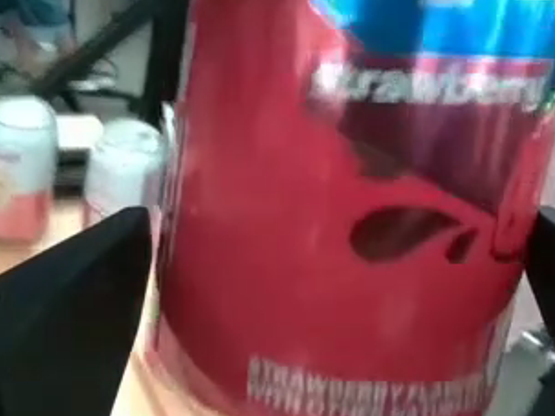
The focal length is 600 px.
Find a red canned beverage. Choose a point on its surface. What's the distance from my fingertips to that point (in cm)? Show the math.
Where the fingertips would meet: at (336, 234), depth ≈ 11.0 cm
Red canned beverage: at (369, 105), depth ≈ 8.1 cm
Ahead = object depth - fingertip depth = 8.1 - 11.0 = -2.9 cm
Right of the fingertips ≈ 0.2 cm
Down from the fingertips ≈ -2.2 cm
Straight-line distance = √(ahead² + right² + down²) = √((-2.9)² + 0.2² + (-2.2)²) = 3.6 cm
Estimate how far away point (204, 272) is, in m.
0.09
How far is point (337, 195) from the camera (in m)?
0.08
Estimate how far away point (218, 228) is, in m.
0.09
